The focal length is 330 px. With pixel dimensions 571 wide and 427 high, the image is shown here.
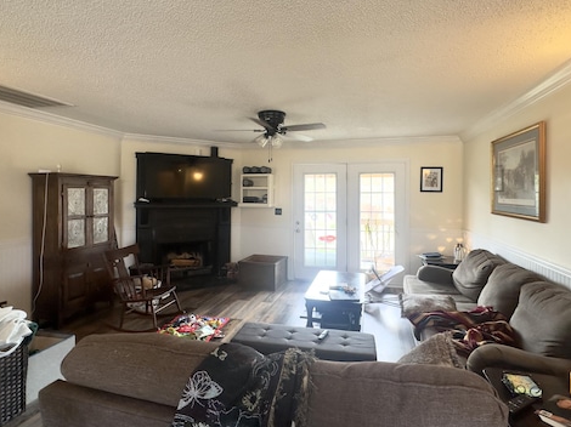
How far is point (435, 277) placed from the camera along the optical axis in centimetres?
385

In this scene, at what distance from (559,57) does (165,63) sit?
2583 mm

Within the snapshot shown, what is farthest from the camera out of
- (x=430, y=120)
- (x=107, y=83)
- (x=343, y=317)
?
(x=430, y=120)

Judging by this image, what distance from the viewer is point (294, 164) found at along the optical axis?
18.1 ft

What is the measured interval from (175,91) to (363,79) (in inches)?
62.4

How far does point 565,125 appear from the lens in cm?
230

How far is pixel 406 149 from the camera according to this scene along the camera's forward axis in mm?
5005

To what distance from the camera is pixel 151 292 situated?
379cm

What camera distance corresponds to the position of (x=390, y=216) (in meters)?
5.14

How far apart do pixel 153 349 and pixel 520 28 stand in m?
2.29

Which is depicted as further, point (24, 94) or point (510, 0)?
point (24, 94)

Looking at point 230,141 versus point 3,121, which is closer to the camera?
point 3,121

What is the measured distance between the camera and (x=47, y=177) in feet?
11.6

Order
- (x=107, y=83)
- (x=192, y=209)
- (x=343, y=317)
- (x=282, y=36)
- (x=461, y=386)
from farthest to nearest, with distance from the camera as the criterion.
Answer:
(x=192, y=209)
(x=343, y=317)
(x=107, y=83)
(x=282, y=36)
(x=461, y=386)

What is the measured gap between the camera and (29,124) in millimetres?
3578

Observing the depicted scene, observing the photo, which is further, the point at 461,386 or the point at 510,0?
the point at 510,0

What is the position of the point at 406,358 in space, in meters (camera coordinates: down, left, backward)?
(0.72, -0.61, -1.68)

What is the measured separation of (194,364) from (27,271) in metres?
3.62

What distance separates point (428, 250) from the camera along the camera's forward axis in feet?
16.5

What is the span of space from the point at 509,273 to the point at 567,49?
168 centimetres

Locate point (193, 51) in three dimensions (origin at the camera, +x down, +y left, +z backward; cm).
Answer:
(-101, 56, -199)

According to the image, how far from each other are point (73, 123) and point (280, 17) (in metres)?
3.47

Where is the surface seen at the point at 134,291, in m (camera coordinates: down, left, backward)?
(0.88, 1.72, -3.85)
